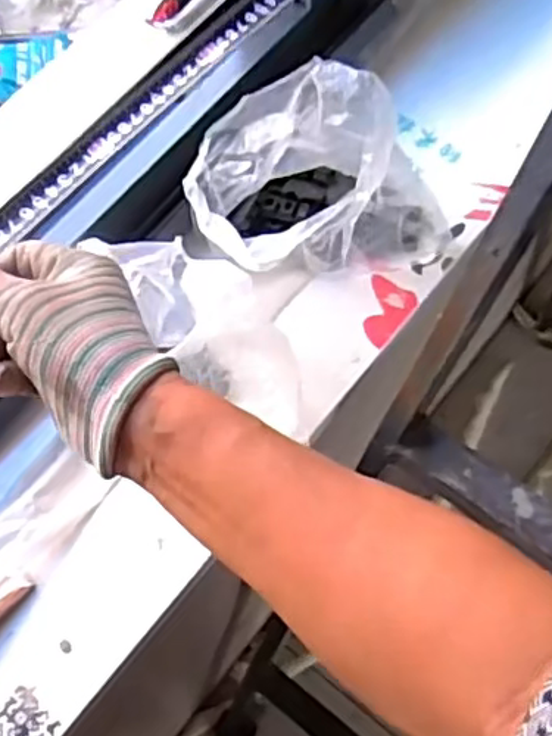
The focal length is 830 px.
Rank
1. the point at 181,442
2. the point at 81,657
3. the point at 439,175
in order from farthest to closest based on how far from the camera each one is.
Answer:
the point at 439,175 > the point at 81,657 > the point at 181,442

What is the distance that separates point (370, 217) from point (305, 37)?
0.175 m

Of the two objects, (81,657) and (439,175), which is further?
(439,175)

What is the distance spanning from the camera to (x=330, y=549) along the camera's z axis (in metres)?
0.357

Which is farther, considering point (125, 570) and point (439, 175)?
point (439, 175)

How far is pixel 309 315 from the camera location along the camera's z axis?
68.0cm

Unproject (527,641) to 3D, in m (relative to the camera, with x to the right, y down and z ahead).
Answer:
(0.099, 0.108, 0.327)

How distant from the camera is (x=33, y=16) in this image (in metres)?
2.093

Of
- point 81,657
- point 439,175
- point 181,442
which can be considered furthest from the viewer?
point 439,175

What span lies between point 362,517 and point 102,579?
0.301 m

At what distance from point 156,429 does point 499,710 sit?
0.617 feet

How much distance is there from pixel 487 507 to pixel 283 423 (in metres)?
0.161

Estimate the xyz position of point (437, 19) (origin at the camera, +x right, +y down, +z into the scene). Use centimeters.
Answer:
(14.9, -32.4, 80.2)

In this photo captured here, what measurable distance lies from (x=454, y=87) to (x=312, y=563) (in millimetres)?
550

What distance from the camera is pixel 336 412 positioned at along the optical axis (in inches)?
26.22

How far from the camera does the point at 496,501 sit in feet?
2.004

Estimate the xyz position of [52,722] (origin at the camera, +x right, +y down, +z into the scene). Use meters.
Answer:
(-0.156, 0.246, 0.554)

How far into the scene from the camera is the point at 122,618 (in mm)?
584

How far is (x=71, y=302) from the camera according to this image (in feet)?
1.291

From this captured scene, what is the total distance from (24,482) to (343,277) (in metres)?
0.303

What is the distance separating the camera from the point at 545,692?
0.314m

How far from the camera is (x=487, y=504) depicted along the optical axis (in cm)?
61.0
